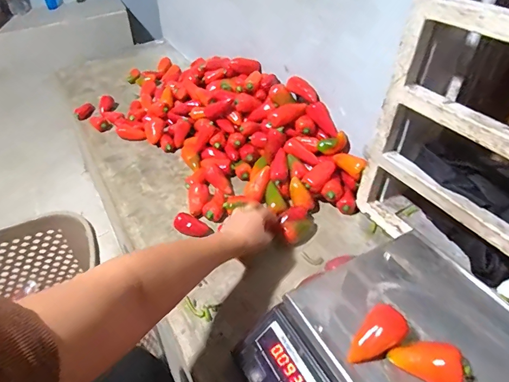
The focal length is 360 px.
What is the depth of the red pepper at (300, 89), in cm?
74.8
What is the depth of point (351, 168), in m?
0.673
